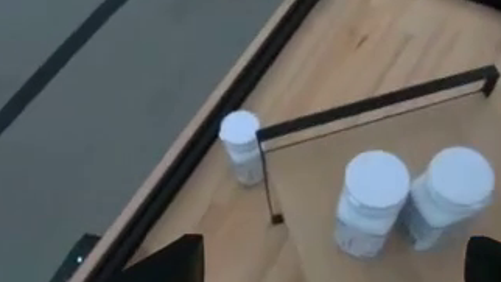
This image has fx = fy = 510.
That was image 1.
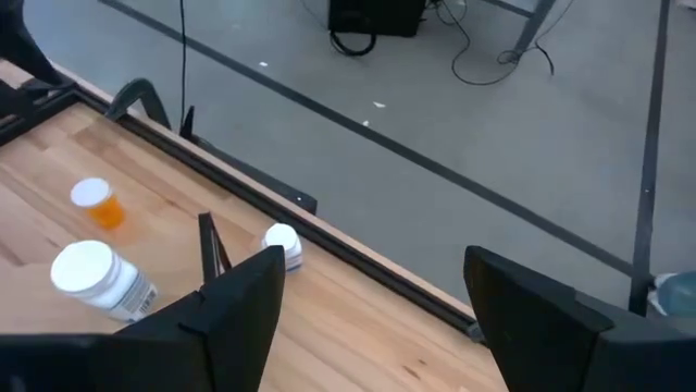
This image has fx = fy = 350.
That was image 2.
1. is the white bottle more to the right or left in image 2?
left
